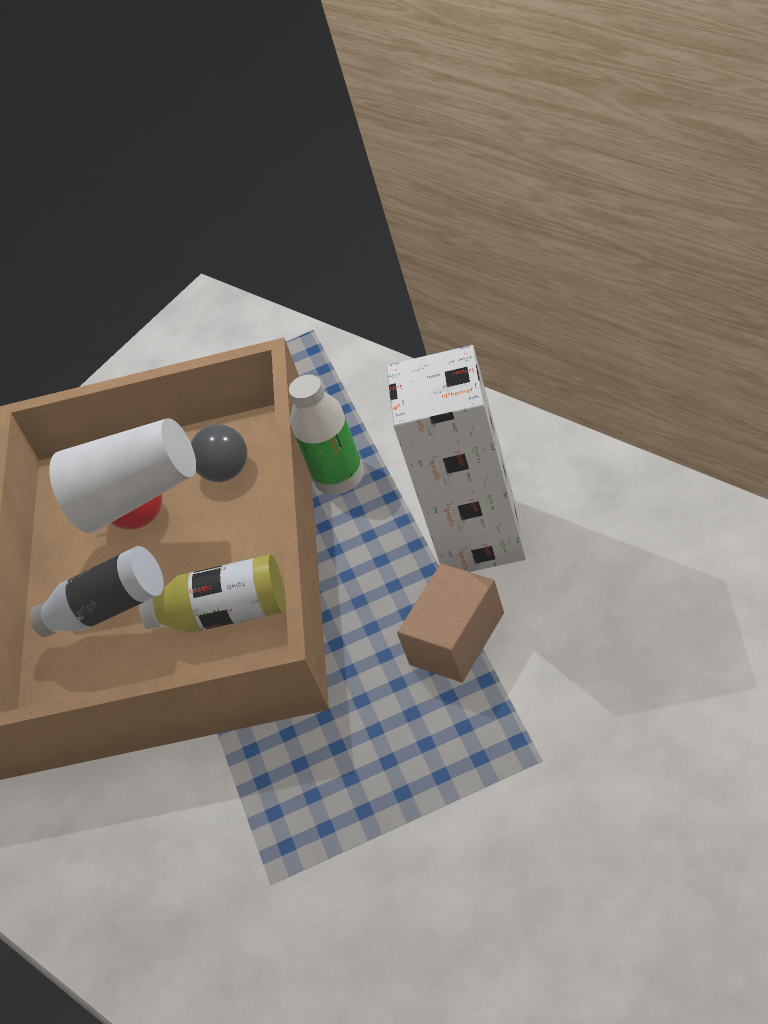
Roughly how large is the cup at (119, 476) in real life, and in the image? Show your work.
Actual span ~ 12.9 cm
Edge pixels: (56, 498), (193, 452)
Apparent span = sqrt((193 - 56)**2 + (498 - 452)**2) = 145 px
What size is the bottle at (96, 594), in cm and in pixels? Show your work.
Actual span ~ 12.8 cm
Edge pixels: (32, 626), (158, 565)
Apparent span = sqrt((158 - 32)**2 + (626 - 565)**2) = 140 px
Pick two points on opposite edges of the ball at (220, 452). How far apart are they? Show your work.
Actual span ~ 5.5 cm
Edge pixels: (215, 424), (225, 480)
Apparent span = sqrt((225 - 215)**2 + (480 - 424)**2) = 57 px
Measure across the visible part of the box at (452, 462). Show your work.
Actual span ~ 7.7 cm
Edge pixels: (410, 474), (500, 450)
Apparent span = sqrt((500 - 410)**2 + (474 - 450)**2) = 93 px
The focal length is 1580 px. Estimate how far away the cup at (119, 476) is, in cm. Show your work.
Depth = focal length * actual span / apparent span = 1580 * 12.9 / 145 = 140.6 cm
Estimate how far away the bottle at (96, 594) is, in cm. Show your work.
Depth = focal length * actual span / apparent span = 1580 * 12.8 / 140 = 144.5 cm
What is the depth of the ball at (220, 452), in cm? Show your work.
Depth = focal length * actual span / apparent span = 1580 * 5.5 / 57 = 152.5 cm
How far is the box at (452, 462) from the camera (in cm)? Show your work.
Depth = focal length * actual span / apparent span = 1580 * 7.7 / 93 = 130.8 cm
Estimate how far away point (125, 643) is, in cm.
144.7
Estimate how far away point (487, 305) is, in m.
2.013
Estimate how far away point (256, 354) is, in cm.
155.8
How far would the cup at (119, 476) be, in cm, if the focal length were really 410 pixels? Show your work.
Depth = focal length * actual span / apparent span = 410 * 12.9 / 145 = 36.5 cm
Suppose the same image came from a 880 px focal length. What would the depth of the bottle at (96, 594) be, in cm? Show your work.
Depth = focal length * actual span / apparent span = 880 * 12.8 / 140 = 80.5 cm
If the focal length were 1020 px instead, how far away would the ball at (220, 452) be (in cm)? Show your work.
Depth = focal length * actual span / apparent span = 1020 * 5.5 / 57 = 98.4 cm
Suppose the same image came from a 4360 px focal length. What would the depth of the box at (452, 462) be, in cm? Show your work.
Depth = focal length * actual span / apparent span = 4360 * 7.7 / 93 = 361.0 cm
